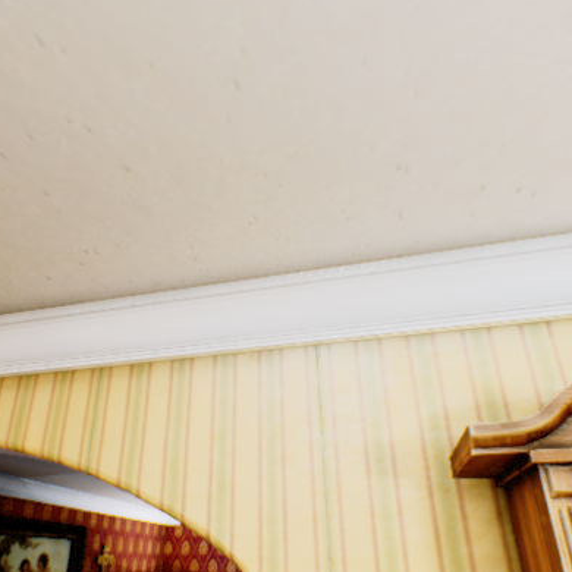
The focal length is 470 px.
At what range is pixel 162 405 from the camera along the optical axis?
1558mm

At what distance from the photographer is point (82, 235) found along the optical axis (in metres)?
1.37

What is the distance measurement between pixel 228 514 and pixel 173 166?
99 cm

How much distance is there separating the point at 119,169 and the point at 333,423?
36.9 inches

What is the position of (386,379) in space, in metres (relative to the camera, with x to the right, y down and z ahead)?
(0.31, 0.30, 1.47)

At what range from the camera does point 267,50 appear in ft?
3.12

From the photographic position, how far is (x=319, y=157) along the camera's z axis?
1177 mm

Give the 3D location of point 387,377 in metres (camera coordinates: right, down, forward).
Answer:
(0.31, 0.29, 1.47)

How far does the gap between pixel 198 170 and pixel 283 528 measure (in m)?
1.01

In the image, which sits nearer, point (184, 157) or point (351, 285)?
point (184, 157)

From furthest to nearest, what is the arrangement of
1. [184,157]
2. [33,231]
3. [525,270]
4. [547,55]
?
[525,270] → [33,231] → [184,157] → [547,55]

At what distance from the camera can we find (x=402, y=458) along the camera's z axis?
1335mm

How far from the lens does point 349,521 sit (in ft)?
4.16

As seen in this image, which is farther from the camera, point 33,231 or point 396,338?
point 396,338

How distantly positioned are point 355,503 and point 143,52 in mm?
1214

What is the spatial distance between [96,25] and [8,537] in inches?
226

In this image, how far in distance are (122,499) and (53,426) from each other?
613cm

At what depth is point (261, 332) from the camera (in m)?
1.58

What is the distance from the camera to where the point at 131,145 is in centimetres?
111

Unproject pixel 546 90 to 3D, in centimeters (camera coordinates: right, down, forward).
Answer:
(52, -39, 107)

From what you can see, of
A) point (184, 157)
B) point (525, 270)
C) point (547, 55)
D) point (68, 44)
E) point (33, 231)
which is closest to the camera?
point (68, 44)

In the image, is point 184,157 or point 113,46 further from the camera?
point 184,157

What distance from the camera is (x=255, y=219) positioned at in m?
1.35
